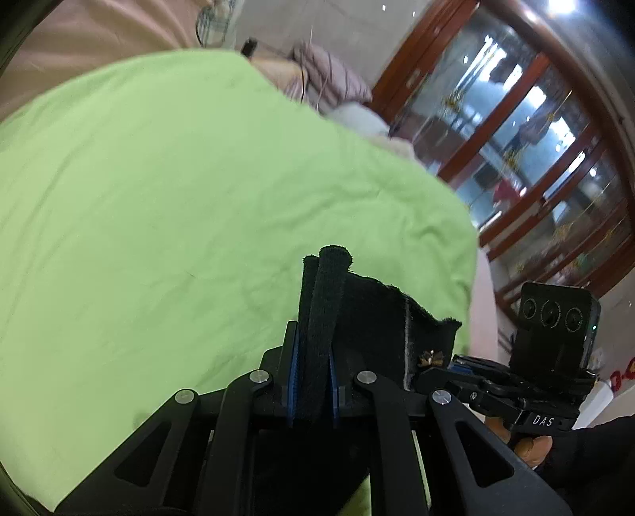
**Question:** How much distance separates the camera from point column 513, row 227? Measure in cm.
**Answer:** 178.5 cm.

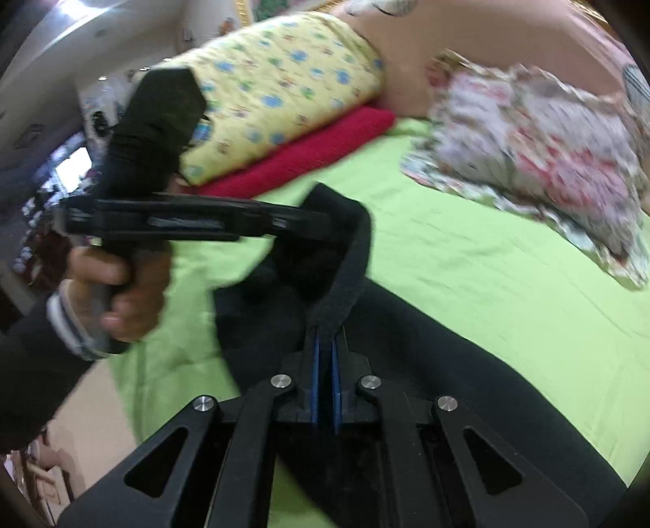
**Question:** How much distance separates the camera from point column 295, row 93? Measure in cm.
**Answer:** 42.3 cm.

